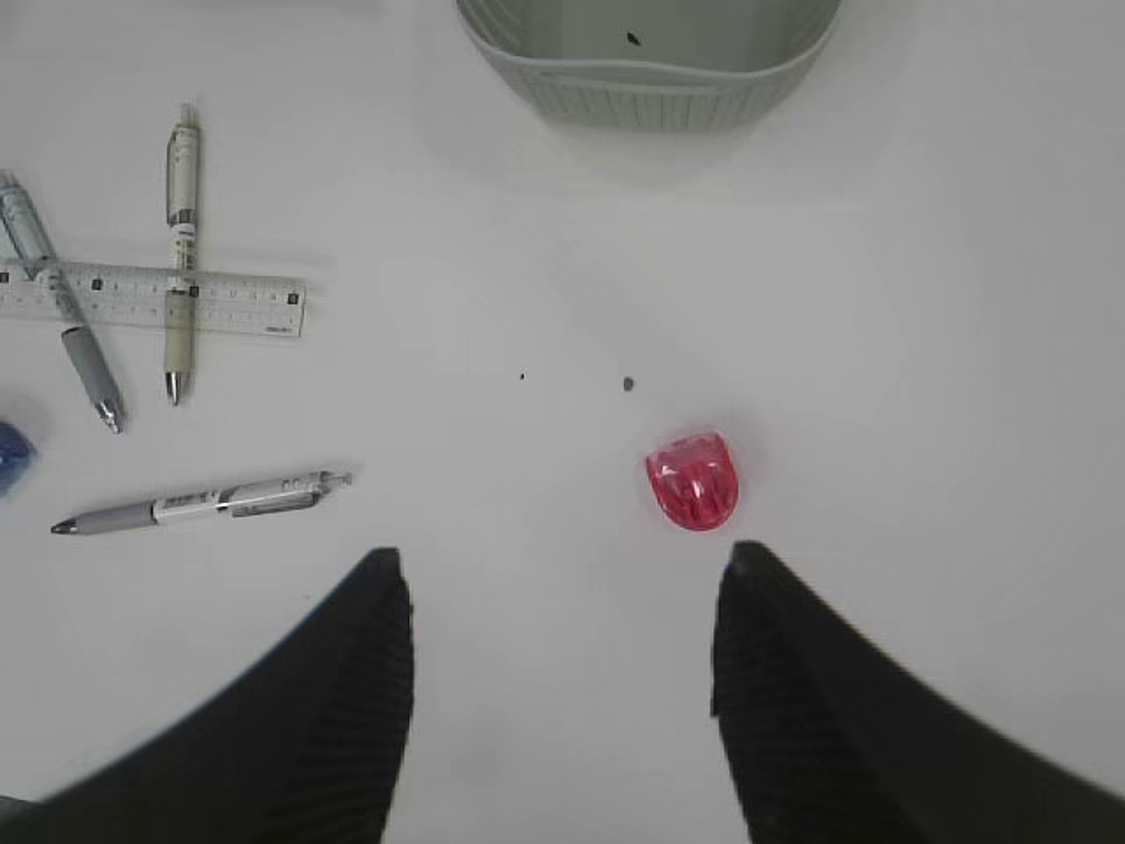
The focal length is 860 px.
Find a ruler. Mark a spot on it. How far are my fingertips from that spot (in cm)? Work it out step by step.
Where the fingertips would meet: pixel (558, 569), depth: about 12.1 cm
Ruler: pixel (264, 306), depth: about 42.0 cm
Ahead = object depth - fingertip depth = 42.0 - 12.1 = 29.9 cm
Right of the fingertips: about -14.5 cm
Down from the fingertips: about -6.5 cm
Total distance = sqrt(ahead^2 + right^2 + down^2) = sqrt(29.9^2 + (-14.5)^2 + (-6.5)^2) = 33.9 cm
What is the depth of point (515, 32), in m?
0.41
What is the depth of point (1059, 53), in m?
0.39
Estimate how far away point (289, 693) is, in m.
0.08
